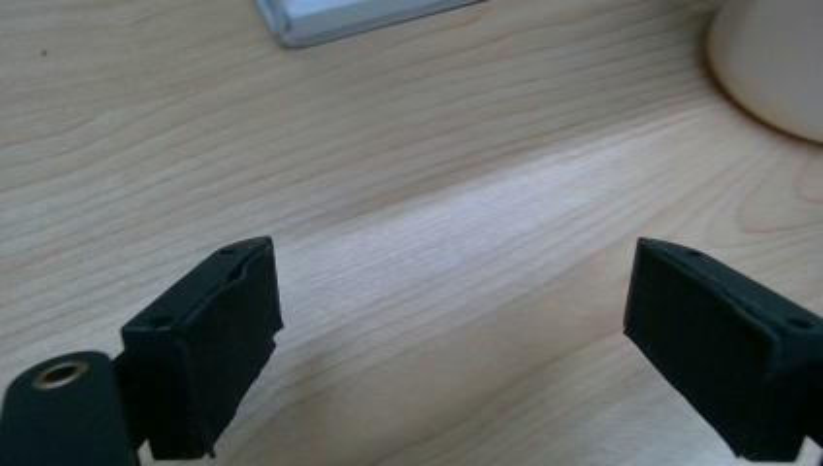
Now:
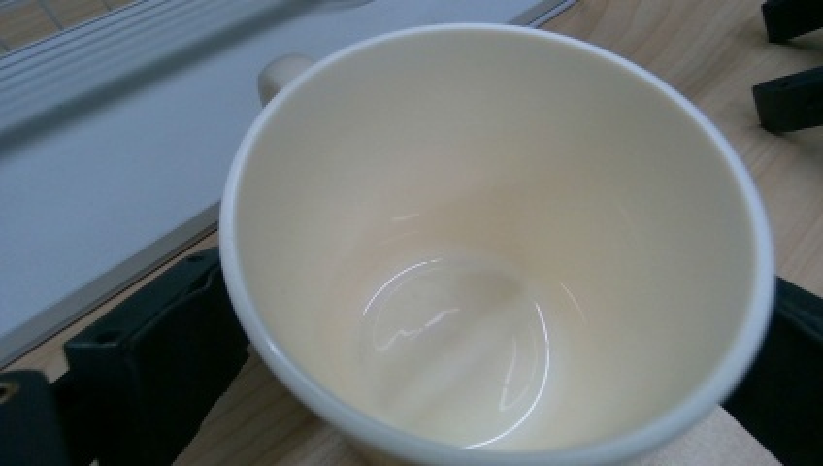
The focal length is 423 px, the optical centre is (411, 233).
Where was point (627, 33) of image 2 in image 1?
out of view
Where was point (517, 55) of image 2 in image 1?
out of view
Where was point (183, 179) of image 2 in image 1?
out of view
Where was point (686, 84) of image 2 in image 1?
out of view
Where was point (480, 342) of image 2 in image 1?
out of view
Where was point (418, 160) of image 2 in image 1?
out of view
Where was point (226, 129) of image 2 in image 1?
out of view
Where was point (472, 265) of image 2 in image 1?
out of view
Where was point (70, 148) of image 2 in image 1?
out of view
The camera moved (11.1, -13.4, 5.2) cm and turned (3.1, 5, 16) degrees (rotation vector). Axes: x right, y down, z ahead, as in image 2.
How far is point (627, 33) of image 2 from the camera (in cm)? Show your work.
Match in image 1: out of view, so can't triangulate
Depth by eye: about 23.8 cm
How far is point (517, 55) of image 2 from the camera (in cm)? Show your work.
Match in image 1: out of view, so can't triangulate
Depth by eye: about 9.0 cm
